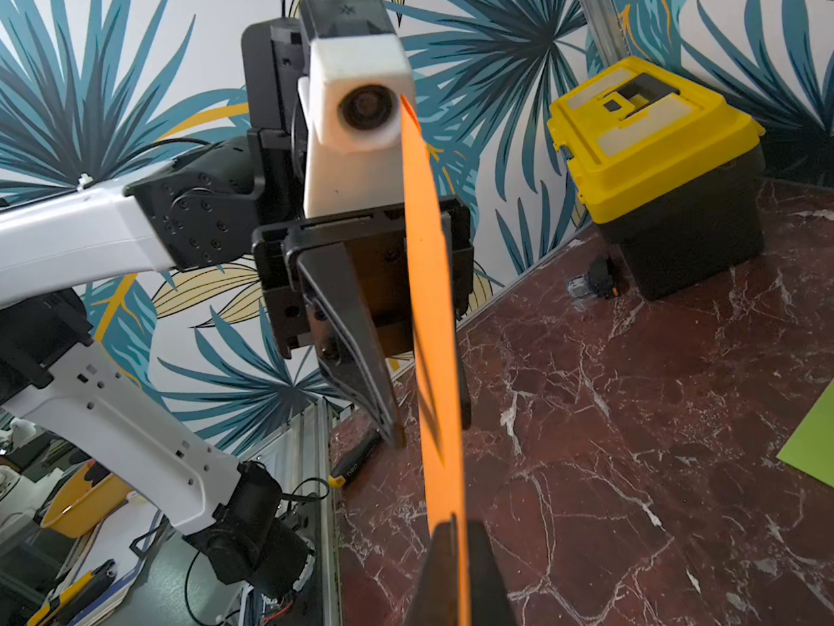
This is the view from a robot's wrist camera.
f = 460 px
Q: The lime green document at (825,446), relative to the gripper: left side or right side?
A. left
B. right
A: B
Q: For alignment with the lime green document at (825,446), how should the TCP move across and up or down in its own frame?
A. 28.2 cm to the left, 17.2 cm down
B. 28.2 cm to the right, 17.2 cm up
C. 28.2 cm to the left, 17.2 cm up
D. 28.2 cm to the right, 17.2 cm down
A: D
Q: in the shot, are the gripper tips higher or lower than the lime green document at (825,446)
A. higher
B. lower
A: B
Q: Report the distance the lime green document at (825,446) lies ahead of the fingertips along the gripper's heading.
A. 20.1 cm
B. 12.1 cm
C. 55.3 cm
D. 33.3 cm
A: A
